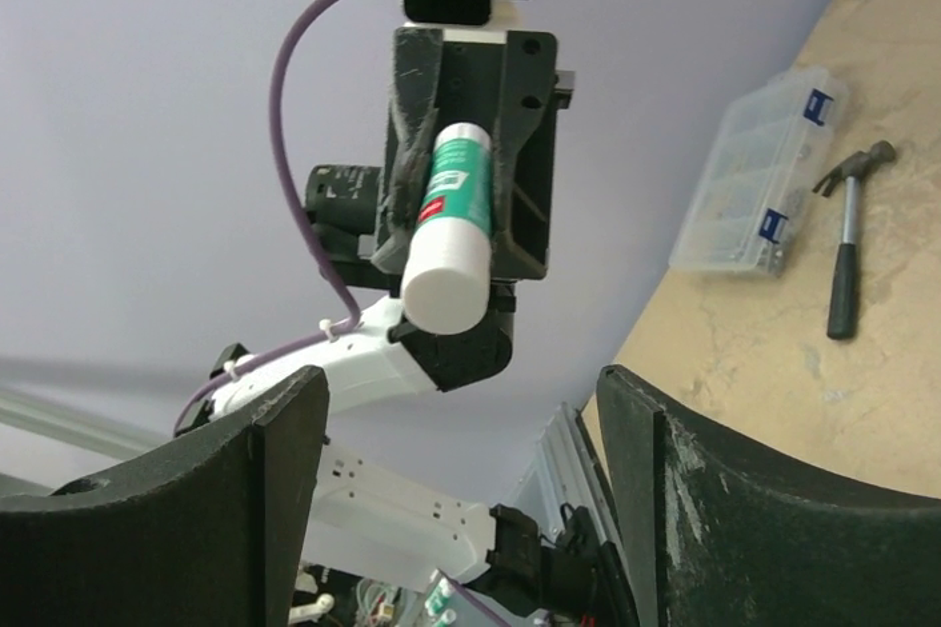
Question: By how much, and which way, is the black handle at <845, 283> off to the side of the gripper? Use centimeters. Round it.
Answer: 30 cm to the right

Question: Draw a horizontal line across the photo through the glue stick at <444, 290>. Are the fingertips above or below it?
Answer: below

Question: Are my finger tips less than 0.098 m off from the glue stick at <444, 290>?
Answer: yes

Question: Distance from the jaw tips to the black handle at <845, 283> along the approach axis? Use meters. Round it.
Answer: 0.24 m

